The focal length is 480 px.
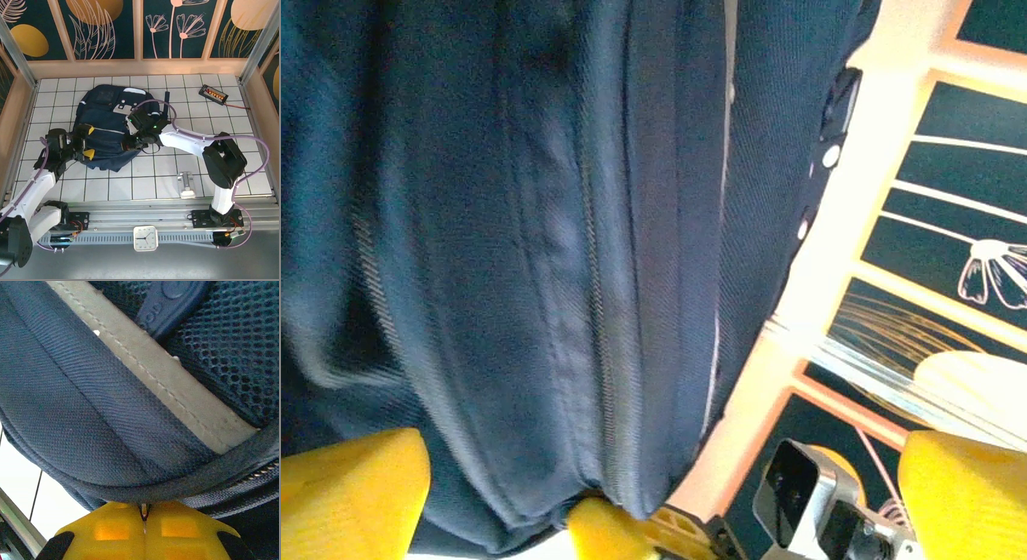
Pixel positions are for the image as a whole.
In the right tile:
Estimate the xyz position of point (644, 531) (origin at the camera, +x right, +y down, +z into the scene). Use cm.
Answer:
(-0.4, 10.4, 19.8)

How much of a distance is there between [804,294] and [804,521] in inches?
27.62

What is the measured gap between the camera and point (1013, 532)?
6.7cm

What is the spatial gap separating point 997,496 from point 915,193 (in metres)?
0.609

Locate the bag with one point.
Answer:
[547,252]

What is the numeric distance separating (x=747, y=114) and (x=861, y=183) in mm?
529

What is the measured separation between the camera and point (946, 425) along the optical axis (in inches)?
33.90

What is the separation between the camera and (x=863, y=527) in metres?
0.202

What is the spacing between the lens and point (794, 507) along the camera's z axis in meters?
0.221

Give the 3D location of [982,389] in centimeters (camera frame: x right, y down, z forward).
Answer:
(55.4, 18.5, 79.8)

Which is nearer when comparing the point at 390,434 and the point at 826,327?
the point at 390,434

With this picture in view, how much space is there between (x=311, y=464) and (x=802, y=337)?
3.159 feet

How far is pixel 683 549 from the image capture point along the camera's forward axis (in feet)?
0.660

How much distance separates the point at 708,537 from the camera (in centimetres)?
22.5

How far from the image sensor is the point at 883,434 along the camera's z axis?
0.876 m

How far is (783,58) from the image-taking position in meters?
0.159

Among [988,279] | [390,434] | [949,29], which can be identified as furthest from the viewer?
[988,279]

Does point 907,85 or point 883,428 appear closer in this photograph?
point 907,85
